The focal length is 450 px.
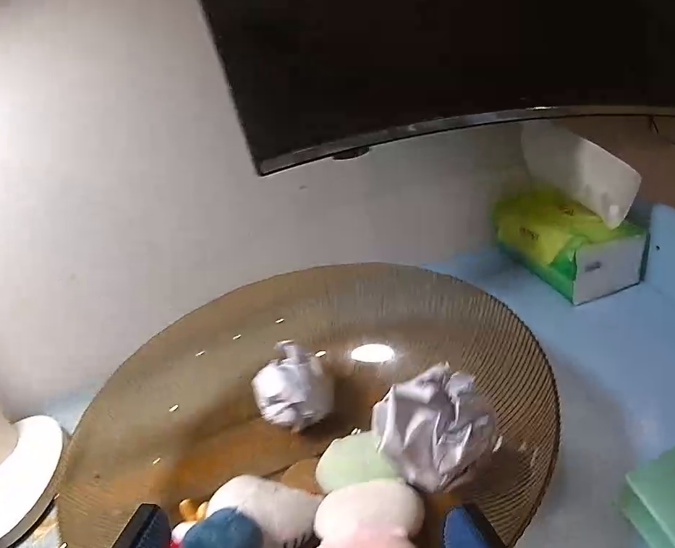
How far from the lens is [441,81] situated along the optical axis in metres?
0.279

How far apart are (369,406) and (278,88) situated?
212 mm

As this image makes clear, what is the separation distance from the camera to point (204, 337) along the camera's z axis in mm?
310

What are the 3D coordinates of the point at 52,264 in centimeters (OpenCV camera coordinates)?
(-24.9, -2.3, 34.0)

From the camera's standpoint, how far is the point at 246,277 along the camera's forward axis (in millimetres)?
406

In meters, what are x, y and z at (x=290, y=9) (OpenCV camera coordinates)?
(-0.024, -0.165, 0.237)

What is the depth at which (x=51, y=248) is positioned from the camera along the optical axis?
33.5 centimetres

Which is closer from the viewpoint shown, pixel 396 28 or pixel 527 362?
pixel 527 362

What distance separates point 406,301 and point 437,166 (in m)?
0.184

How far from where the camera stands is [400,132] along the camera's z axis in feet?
0.936

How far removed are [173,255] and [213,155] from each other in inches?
3.74

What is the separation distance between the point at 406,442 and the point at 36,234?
344 mm

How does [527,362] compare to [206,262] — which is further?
[206,262]

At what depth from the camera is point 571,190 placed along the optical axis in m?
0.368

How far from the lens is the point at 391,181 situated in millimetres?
416

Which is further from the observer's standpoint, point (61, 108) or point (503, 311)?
point (61, 108)

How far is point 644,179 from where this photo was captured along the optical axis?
18.92 inches

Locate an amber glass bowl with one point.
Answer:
[170,401]

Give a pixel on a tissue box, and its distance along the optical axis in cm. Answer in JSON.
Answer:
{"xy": [575, 242], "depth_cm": 34.0}
